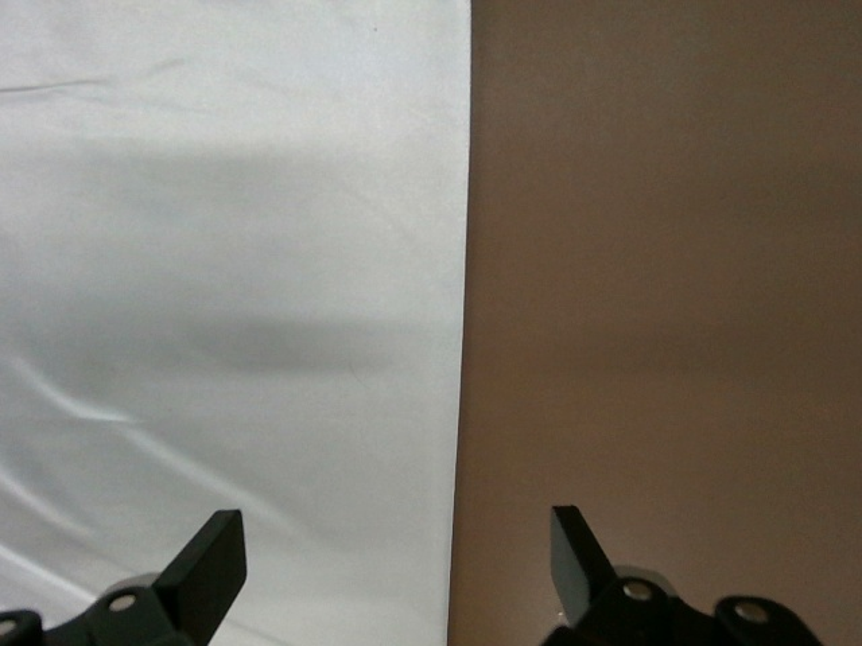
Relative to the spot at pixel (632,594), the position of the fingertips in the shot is higher.
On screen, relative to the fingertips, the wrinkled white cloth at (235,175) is higher.
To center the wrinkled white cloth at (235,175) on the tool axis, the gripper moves 0.099 m to the left and 0.128 m up.
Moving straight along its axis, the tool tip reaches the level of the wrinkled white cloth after 0.143 m.
